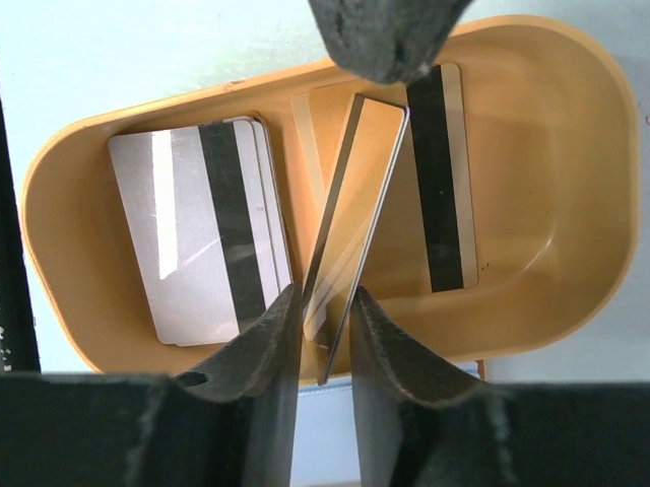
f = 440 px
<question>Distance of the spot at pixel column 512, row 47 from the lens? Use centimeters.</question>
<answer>14.1</answer>
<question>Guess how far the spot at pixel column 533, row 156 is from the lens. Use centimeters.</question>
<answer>16.2</answer>
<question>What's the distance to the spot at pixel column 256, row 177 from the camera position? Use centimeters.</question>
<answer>16.1</answer>
